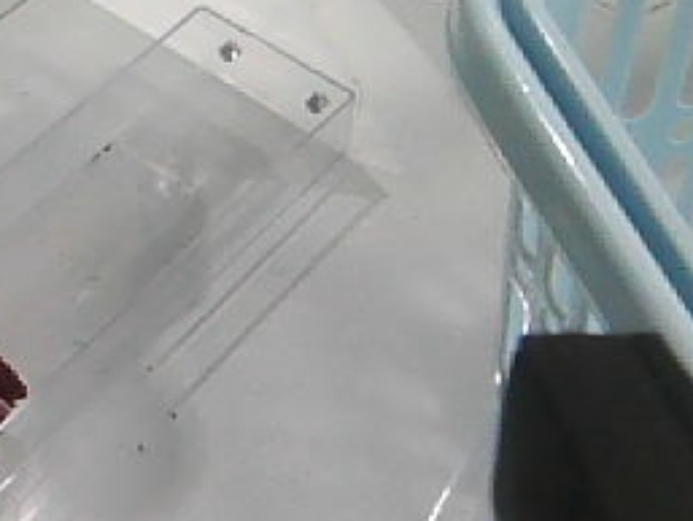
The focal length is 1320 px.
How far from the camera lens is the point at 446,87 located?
0.550 meters

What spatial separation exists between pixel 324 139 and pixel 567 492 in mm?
434

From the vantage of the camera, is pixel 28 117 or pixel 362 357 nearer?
pixel 362 357

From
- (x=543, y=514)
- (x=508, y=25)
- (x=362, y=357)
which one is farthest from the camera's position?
(x=362, y=357)

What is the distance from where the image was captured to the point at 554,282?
360mm

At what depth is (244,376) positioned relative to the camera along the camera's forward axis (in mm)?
461

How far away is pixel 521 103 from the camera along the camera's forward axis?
0.956 feet

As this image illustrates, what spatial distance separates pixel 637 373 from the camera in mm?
108

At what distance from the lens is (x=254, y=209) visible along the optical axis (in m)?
0.504

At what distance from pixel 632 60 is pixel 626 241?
0.145 m

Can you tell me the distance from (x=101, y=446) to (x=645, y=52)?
0.212 metres

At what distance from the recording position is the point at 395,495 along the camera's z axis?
440 mm

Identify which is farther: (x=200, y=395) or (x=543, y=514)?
(x=200, y=395)

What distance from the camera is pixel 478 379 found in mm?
468

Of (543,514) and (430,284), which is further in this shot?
(430,284)

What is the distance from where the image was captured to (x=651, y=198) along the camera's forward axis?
273 mm

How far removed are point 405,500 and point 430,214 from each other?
118 mm

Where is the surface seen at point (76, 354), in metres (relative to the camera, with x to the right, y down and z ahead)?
(-0.094, 0.033, 0.459)

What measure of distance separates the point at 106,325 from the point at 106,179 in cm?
6.7

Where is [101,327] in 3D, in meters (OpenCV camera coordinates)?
(-0.087, 0.024, 0.467)

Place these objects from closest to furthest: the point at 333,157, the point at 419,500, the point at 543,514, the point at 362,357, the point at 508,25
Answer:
the point at 543,514, the point at 508,25, the point at 419,500, the point at 362,357, the point at 333,157

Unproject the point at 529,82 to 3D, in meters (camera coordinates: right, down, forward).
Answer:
(0.040, -0.039, 0.293)

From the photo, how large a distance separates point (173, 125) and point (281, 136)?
0.044 m
